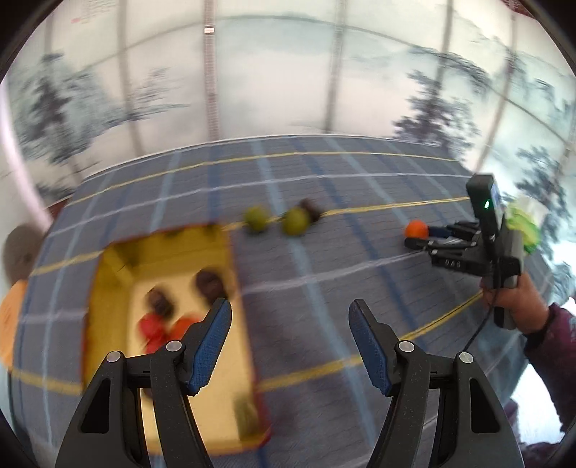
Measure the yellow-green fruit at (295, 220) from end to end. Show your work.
True span ≈ 4.1 cm
Edge pixels: (286, 234), (303, 209)
Apparent span = √((303 − 286)² + (234 − 209)²) = 30 px
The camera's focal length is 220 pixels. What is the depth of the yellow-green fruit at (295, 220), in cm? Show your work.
Distance = focal length × true span / apparent span = 220 × 4.1 / 30 = 30.1 cm
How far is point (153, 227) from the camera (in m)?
0.306
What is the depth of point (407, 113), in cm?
79.5
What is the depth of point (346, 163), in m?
0.471
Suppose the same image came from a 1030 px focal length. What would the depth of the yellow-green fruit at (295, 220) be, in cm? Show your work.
Distance = focal length × true span / apparent span = 1030 × 4.1 / 30 = 140.8 cm
